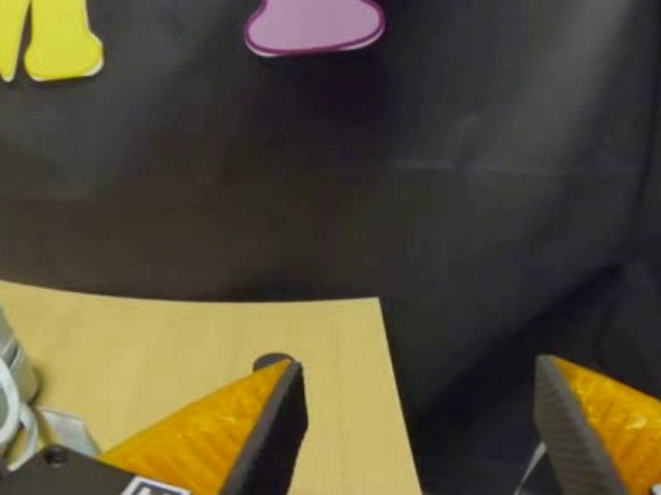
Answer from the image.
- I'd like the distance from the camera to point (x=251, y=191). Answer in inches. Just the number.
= 28.6
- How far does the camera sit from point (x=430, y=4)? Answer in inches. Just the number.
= 24.1
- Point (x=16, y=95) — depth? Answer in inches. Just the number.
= 26.6
